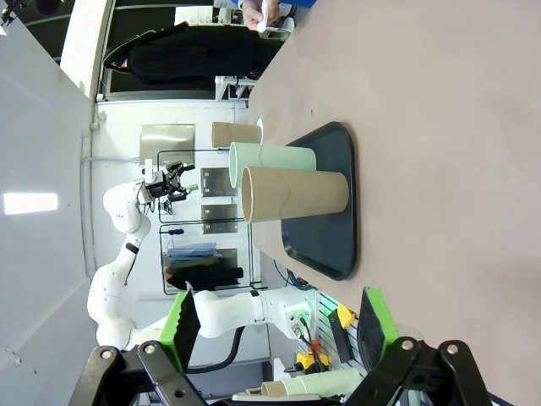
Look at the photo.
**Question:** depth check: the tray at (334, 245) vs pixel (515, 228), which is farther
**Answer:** the tray at (334, 245)

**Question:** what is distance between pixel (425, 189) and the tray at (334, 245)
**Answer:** 23.1 centimeters

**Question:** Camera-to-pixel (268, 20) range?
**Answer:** 62.5 centimeters

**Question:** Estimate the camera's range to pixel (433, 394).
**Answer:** 8.4 centimeters

